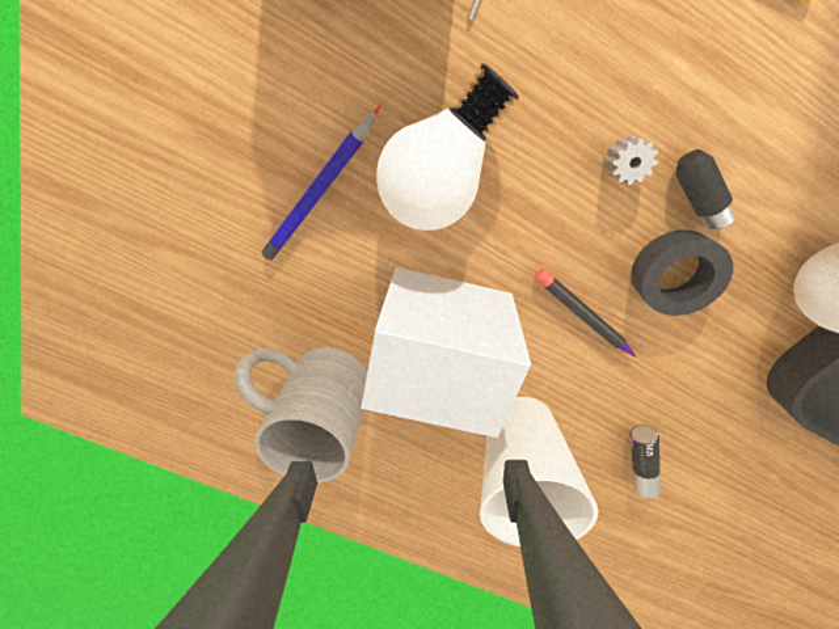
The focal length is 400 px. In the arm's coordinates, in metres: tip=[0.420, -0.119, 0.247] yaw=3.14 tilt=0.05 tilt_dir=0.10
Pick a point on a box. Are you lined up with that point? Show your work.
Box: pixel (446, 354)
Where the gripper would land: (433, 265)
Error right in the image ~ 0.011 m
Error up in the image ~ -0.015 m
Image right, in the arm's axes = (cos(yaw), sin(yaw)) = (cos(3.14), sin(3.14)) = (-1.000, 0.002)
Image up, in the arm's axes = (-sin(yaw), cos(yaw)) = (-0.002, -1.000)
Move = error right * image right + error up * image up = 0.011 * (-1.000, 0.002) + (-0.015) * (-0.002, -1.000) = (-0.011, 0.015) m
Goal = tip + move = (0.420, -0.119) + (-0.011, 0.015) = (0.409, -0.104) m
Length of the move = sqrt((-0.011)**2 + 0.015**2) = 0.019 m
Lined up (within 0.02 m)? 0.019 < 0.02, so yes
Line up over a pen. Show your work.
Pen: pixel (319, 186)
Where the gripper would land: (433, 265)
Error right in the image ~ -0.069 m
Error up in the image ~ 0.058 m
Image right, in the arm's axes = (cos(yaw), sin(yaw)) = (cos(3.14), sin(3.14)) = (-1.000, 0.002)
Image up, in the arm's axes = (-sin(yaw), cos(yaw)) = (-0.002, -1.000)
Move = error right * image right + error up * image up = -0.069 * (-1.000, 0.002) + 0.058 * (-0.002, -1.000) = (0.069, -0.058) m
Goal = tip + move = (0.420, -0.119) + (0.069, -0.058) = (0.489, -0.177) m
Length of the move = sqrt(0.069**2 + (-0.058)**2) = 0.090 m
Lined up already (within 0.02 m)? 0.090 >= 0.02, so no
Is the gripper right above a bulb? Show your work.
Bulb: pixel (442, 157)
Where the gripper would land: (433, 265)
Error right in the image ~ 0.009 m
Error up in the image ~ 0.079 m
Image right, in the arm's axes = (cos(yaw), sin(yaw)) = (cos(3.14), sin(3.14)) = (-1.000, 0.002)
Image up, in the arm's axes = (-sin(yaw), cos(yaw)) = (-0.002, -1.000)
Move = error right * image right + error up * image up = 0.009 * (-1.000, 0.002) + 0.079 * (-0.002, -1.000) = (-0.009, -0.079) m
Goal = tip + move = (0.420, -0.119) + (-0.009, -0.079) = (0.411, -0.198) m
Length of the move = sqrt((-0.009)**2 + (-0.079)**2) = 0.080 m
Lined up (within 0.02 m)? 0.080 >= 0.02, so no
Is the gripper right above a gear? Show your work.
Gear: pixel (623, 157)
Where the gripper would land: (433, 265)
Error right in the image ~ 0.107 m
Error up in the image ~ 0.071 m
Image right, in the arm's axes = (cos(yaw), sin(yaw)) = (cos(3.14), sin(3.14)) = (-1.000, 0.002)
Image up, in the arm's axes = (-sin(yaw), cos(yaw)) = (-0.002, -1.000)
Move = error right * image right + error up * image up = 0.107 * (-1.000, 0.002) + 0.071 * (-0.002, -1.000) = (-0.107, -0.071) m
Goal = tip + move = (0.420, -0.119) + (-0.107, -0.071) = (0.313, -0.190) m
Length of the move = sqrt((-0.107)**2 + (-0.071)**2) = 0.128 m
Lined up (within 0.02 m)? 0.128 >= 0.02, so no
